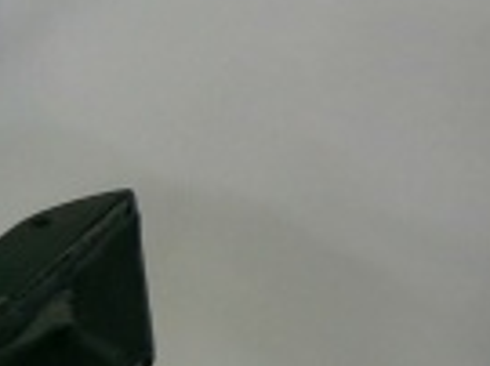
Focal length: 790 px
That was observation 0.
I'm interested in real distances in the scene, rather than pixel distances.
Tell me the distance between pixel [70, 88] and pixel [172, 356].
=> Roughly 8.1 centimetres.
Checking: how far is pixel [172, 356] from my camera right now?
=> Roughly 16.2 centimetres.
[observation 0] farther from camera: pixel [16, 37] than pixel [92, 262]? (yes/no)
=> Yes.
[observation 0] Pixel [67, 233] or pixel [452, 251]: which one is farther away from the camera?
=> Pixel [452, 251].
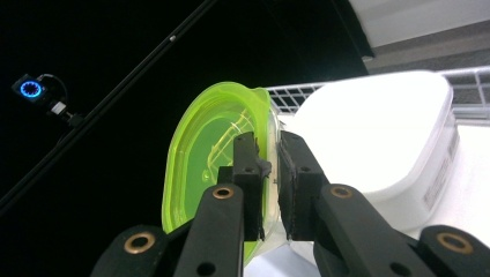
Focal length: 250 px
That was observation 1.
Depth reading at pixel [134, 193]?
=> Roughly 110.4 centimetres.
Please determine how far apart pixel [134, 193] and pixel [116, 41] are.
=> Roughly 64.1 centimetres.
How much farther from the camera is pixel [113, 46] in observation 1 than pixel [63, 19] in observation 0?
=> 78.1 centimetres.
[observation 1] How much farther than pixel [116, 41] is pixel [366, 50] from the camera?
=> Roughly 72.1 centimetres.
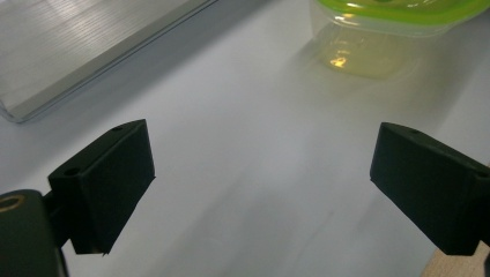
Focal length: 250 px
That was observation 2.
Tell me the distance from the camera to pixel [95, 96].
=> Roughly 18.7 centimetres.
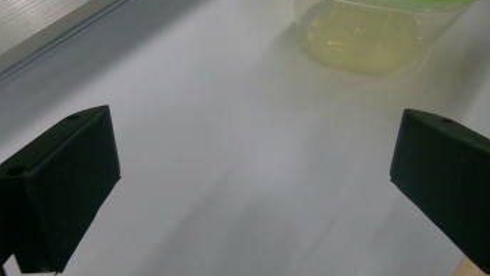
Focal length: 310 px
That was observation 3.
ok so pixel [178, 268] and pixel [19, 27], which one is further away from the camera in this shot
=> Pixel [19, 27].
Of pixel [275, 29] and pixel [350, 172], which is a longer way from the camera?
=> Pixel [275, 29].
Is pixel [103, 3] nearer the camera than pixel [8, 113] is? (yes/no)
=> No.
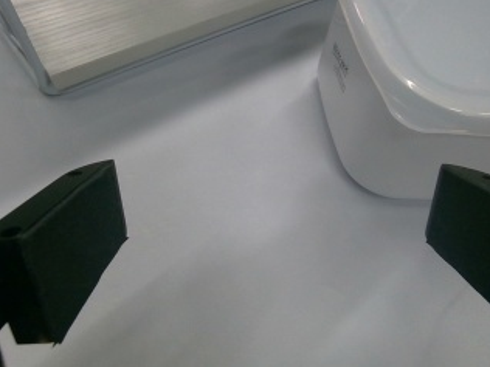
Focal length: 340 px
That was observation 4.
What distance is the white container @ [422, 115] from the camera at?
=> Roughly 11.3 centimetres.
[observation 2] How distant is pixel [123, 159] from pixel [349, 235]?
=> Roughly 11.0 centimetres.
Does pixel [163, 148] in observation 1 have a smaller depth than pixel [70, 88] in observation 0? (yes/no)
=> No.
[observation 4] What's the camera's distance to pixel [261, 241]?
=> Roughly 14.3 centimetres.
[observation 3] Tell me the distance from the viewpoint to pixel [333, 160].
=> Roughly 14.8 centimetres.
